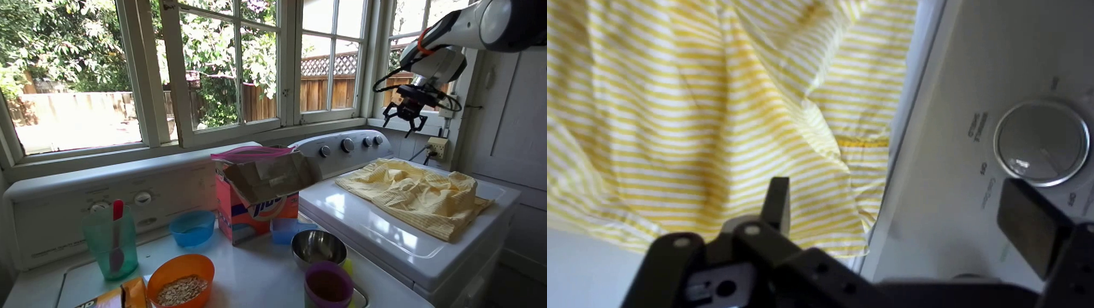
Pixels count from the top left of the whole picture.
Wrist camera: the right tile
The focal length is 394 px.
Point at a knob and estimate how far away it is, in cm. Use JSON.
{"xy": [1042, 142], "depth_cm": 31.9}
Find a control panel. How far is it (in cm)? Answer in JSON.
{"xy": [951, 116], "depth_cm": 37.2}
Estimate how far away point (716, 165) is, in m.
0.338
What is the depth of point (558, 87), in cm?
27.3
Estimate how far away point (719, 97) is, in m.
0.324
